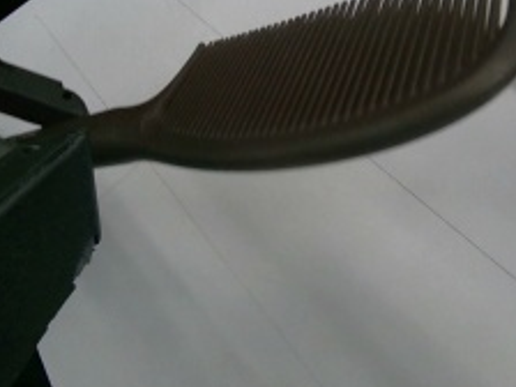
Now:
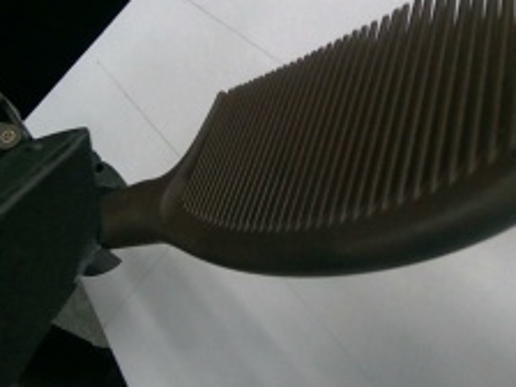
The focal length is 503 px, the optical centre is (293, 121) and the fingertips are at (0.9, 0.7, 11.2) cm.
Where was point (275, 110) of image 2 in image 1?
[260, 57]
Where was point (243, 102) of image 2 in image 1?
[225, 52]
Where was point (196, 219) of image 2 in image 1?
[180, 135]
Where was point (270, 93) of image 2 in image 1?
[254, 45]
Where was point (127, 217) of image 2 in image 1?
[102, 136]
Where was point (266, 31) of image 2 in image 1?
[217, 11]
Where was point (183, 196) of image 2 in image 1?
[163, 120]
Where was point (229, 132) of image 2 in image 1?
[211, 73]
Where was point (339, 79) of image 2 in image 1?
[321, 37]
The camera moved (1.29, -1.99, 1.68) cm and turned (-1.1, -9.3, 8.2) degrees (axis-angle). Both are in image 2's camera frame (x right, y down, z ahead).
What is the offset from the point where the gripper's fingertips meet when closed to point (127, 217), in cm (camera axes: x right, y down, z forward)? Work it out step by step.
In image 1: (102, 136)
Lens distortion: small
With the camera's turn undone = (102, 136) rotated by (1.1, 9.3, -8.2) degrees = (194, 146)
Shift in y = 146 - 217 = -71 px
Pixels from centre = 146 - 121 = 25 px
Depth = (focal length * move down - pixels from centre * move ahead) / shift = (503 * (-1.99) - 25 * 1.68) / (-71) = (-1000.97 - 42) / (-71) = -1042.97 / (-71) = 14.7 cm
Right of the camera = (x - centre x) * depth / focal length = (127 - 293) * 14.7 / 503 = -4.9 cm
Down from the camera = (y - centre y) * depth / focal length = (217 - 121) * 14.7 / 503 = 2.8 cm
From the fingertips = (right, down, depth) - fingertips = (-4.9, 2.8, 14.7) - (0.9, 0.7, 11.2) = (-5.8, 2.1, 3.5) cm
Between the fingers? no
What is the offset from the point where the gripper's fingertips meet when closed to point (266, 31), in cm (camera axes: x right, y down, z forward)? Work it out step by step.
In image 1: (217, 11)
Lens distortion: small
With the camera's turn undone = (217, 11) rotated by (1.1, 9.3, -8.2) degrees = (283, 8)
Shift in y = 8 - 31 = -23 px
Pixels from centre = 8 - 121 = -113 px
Depth = (focal length * move down - pixels from centre * move ahead) / shift = (503 * (-1.99) - (-113) * 1.68) / (-23) = (-1000.97 - (-189.84)) / (-23) = -811.13 / (-23) = 35.3 cm
Right of the camera = (x - centre x) * depth / focal length = (266 - 293) * 35.3 / 503 = -1.9 cm
Down from the camera = (y - centre y) * depth / focal length = (31 - 121) * 35.3 / 503 = -6.3 cm
From the fingertips = (right, down, depth) - fingertips = (-1.9, -6.3, 35.3) - (0.9, 0.7, 11.2) = (-2.8, -7.0, 24.1) cm
Between the fingers? no
